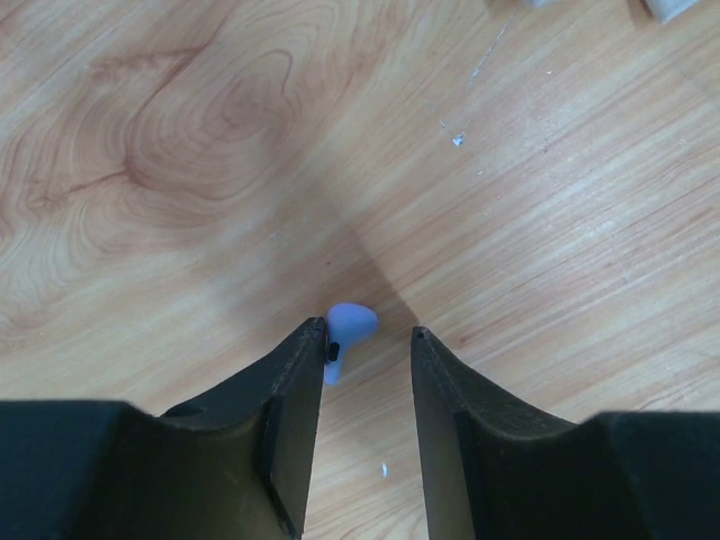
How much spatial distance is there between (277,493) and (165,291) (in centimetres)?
9.8

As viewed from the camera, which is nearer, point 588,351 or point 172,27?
point 172,27

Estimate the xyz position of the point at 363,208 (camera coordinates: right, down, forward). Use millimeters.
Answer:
(-1, -20, 138)

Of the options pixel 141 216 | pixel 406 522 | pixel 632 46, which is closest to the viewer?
pixel 632 46

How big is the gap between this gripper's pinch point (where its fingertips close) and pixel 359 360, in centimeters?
1.4

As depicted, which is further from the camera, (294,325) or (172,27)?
(294,325)

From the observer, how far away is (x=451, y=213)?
137 mm

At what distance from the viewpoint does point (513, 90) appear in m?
0.125

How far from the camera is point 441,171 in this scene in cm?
13.3

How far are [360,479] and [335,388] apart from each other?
0.142ft

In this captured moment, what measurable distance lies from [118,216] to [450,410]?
0.124 meters

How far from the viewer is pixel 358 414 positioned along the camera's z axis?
0.164 metres

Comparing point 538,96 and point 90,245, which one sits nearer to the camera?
point 538,96

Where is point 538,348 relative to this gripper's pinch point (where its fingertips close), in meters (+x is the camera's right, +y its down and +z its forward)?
(0.060, 0.007, 0.002)

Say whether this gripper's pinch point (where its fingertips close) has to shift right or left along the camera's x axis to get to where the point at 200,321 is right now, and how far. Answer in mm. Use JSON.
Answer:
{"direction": "left", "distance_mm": 58}

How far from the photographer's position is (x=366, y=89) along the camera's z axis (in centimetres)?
12.7

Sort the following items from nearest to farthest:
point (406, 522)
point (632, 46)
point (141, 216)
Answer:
point (632, 46) < point (141, 216) < point (406, 522)

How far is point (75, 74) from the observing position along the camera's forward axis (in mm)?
128

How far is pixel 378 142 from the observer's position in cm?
13.1

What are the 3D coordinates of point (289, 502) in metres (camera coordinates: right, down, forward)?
(-0.016, 0.046, 0.088)

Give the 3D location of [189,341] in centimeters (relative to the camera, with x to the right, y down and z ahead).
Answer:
(-6.3, 2.4, 15.7)

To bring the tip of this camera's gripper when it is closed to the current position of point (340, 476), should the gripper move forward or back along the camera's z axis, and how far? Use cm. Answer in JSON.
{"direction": "forward", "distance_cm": 2.5}

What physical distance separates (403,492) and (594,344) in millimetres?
93

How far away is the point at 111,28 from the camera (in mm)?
124

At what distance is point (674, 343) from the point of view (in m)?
0.149

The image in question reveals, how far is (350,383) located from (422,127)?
0.091m

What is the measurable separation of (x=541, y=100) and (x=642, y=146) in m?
0.034
